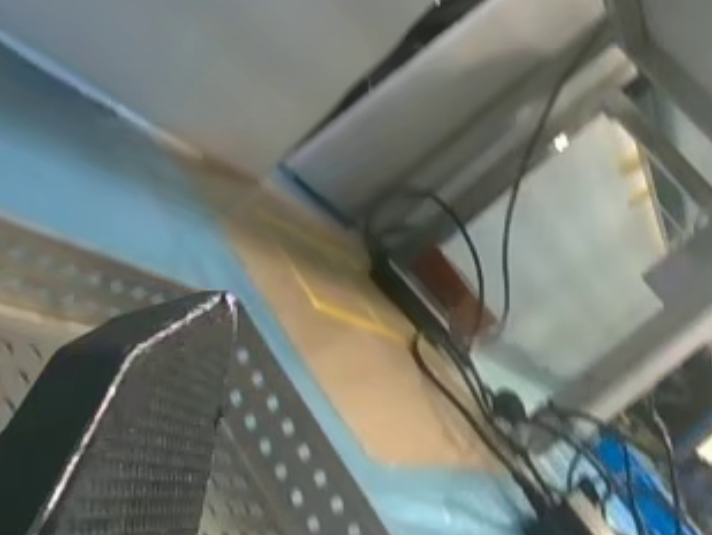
1. I want to know how far the surface at (127, 351) is from the camera.
About 82mm
2. Depth comparison between the surface at (236, 164) and the surface at (93, 494): which is farther?
The surface at (236, 164)
3. From the camera's point of view, how much farther is the surface at (556, 54) than the surface at (226, 238)?
About 427mm
4. quick q: the surface at (123, 434) farther from cam than the surface at (148, 54)? (yes/no)
No
5. How distant is the surface at (127, 351) from the surface at (226, 238)?
About 614mm
